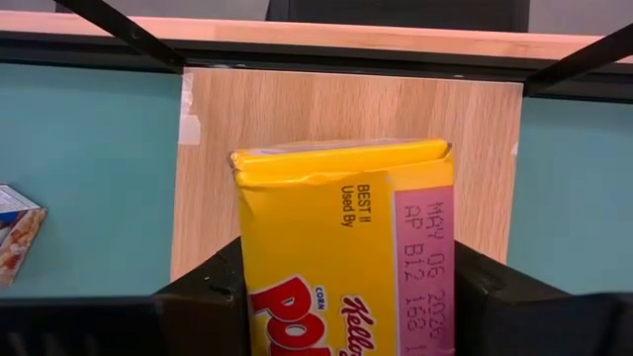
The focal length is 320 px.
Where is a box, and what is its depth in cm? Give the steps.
Pixel: (346, 203)
Opposite edges: (242, 250), (453, 247)
Size in the image = √((453 − 242)² + (250 − 247)²) = 211 px
Physical size ≈ 4.0 cm
Distance = focal length × physical size / size in the image = 320 × 4.0 / 211 = 6.1 cm
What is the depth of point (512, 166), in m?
0.174
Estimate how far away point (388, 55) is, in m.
0.215
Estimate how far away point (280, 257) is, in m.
0.059
